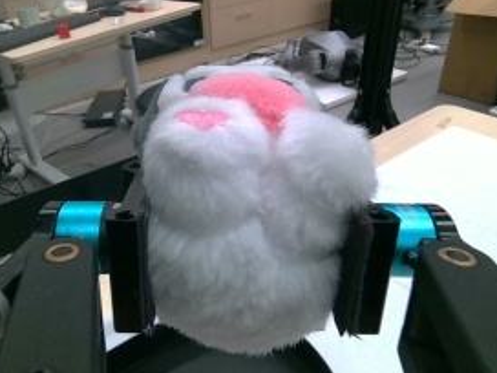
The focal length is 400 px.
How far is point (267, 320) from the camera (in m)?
0.075
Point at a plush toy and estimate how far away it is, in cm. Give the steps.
Position in the image: (251, 214)
Edge pixels: (149, 218), (374, 195)
Apparent size = sqrt((374 - 149)**2 + (218 - 195)**2) = 226 px
Actual size ~ 4.6 cm
Depth = focal length * actual size / apparent size = 400 * 4.6 / 226 = 8.1 cm
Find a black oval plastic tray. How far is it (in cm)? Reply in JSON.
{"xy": [238, 364], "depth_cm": 30.3}
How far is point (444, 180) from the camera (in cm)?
47.6
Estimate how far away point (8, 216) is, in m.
0.173
